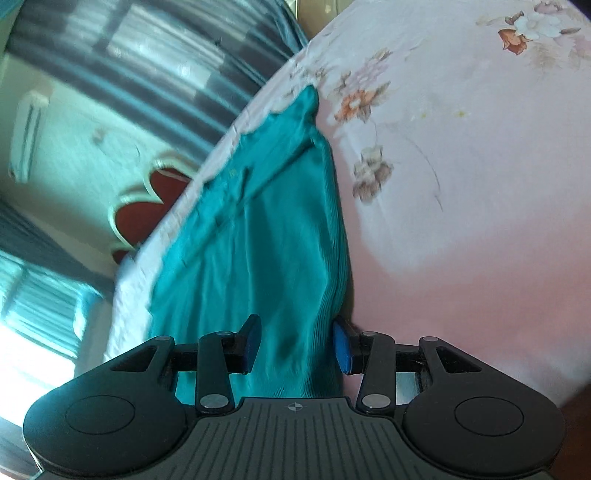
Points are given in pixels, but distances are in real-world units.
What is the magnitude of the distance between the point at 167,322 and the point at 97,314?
2.422m

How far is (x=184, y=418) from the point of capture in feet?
0.160

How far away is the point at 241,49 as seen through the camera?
1.313 meters

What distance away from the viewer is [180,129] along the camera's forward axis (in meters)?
1.612

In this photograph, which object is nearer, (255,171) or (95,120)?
(255,171)

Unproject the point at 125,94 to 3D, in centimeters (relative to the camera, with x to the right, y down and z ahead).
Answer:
(-114.1, -107.3, 134.2)

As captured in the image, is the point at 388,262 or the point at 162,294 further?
the point at 162,294

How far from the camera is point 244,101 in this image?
5.144 ft

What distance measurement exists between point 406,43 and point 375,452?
376mm

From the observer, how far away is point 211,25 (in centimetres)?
116.4

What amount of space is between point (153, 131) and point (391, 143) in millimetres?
1922

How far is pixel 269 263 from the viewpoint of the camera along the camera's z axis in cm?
24.0

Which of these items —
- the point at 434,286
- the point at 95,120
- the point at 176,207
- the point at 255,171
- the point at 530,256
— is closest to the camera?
the point at 530,256

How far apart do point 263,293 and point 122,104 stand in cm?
195.0

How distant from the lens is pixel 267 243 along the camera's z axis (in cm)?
26.2

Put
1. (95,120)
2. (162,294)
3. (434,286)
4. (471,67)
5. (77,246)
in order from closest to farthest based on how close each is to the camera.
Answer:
(434,286), (471,67), (162,294), (95,120), (77,246)

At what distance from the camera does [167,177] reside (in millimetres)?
1900

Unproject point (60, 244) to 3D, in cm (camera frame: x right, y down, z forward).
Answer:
(-239.9, -11.1, 203.0)

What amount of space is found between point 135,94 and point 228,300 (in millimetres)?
1849

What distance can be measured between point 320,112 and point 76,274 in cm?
274.0

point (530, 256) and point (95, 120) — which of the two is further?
point (95, 120)

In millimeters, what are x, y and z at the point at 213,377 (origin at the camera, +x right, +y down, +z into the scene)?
(-22, 33, 67)

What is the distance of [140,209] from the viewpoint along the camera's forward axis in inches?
81.30
